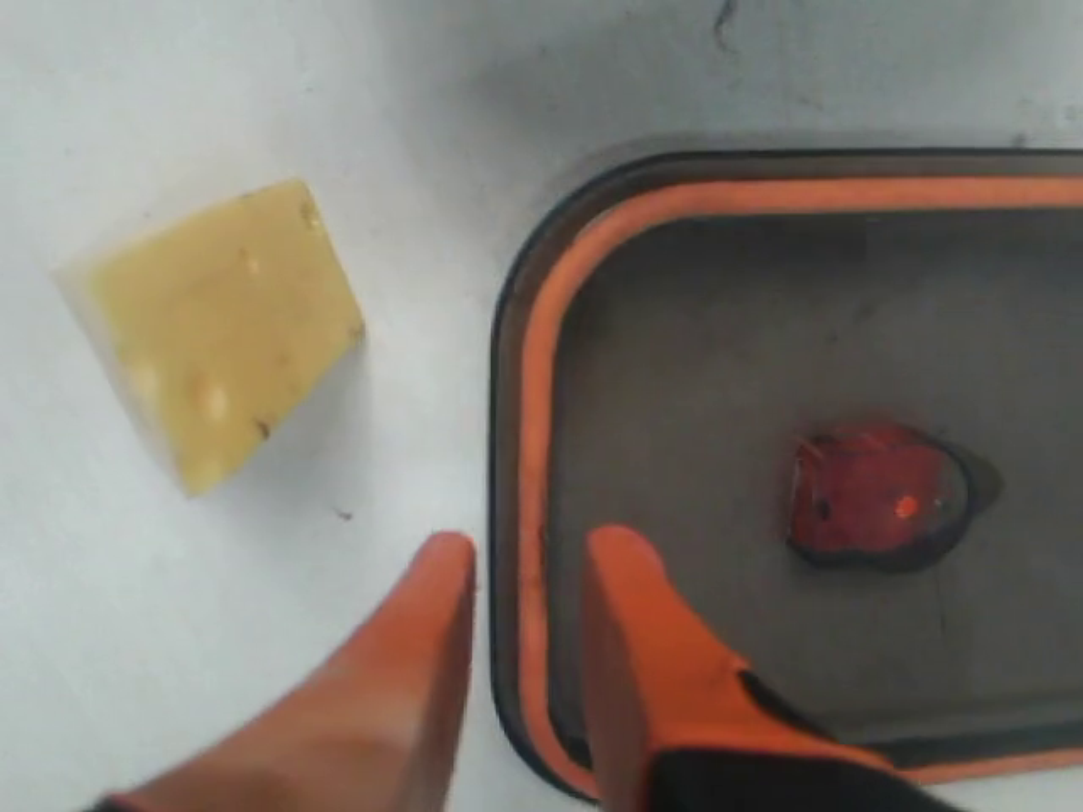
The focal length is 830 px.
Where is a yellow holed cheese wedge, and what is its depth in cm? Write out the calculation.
Pixel: (224, 313)
Endpoints: (181, 222), (278, 421)
Apparent size = √((278 − 181)² + (421 − 222)²) = 221 px
Real size ≈ 3.4 cm
Distance from the camera = focal length × real size / apparent size = 830 × 3.4 / 221 = 12.8 cm
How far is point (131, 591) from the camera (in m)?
0.18
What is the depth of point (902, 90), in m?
0.18
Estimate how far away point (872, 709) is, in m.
0.21
